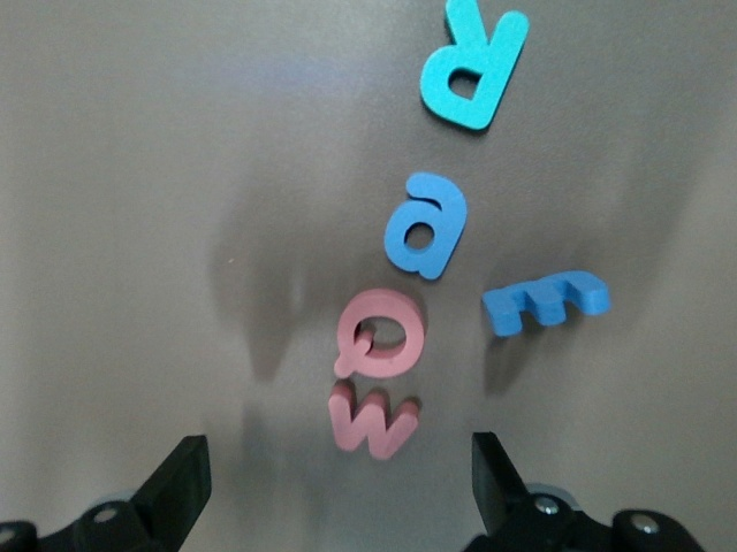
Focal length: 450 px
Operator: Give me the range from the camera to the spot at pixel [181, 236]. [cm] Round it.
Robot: 16 cm
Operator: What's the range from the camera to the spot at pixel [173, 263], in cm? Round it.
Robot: 17 cm
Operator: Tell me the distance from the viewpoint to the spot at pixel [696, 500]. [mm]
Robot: 175 mm
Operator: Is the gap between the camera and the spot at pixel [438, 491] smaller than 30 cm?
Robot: Yes
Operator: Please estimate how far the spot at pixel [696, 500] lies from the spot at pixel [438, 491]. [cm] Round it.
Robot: 10 cm
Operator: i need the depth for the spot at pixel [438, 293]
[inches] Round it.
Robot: 6 in
